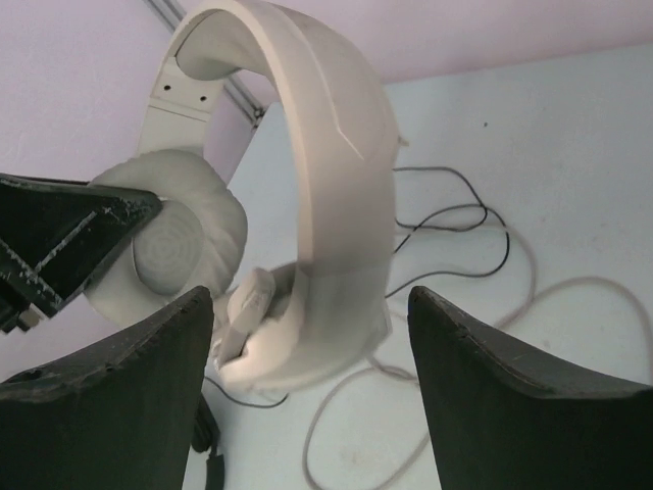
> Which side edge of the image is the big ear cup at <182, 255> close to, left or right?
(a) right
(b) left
(b)
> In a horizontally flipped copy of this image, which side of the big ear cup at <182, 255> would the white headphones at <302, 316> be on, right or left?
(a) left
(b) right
(a)
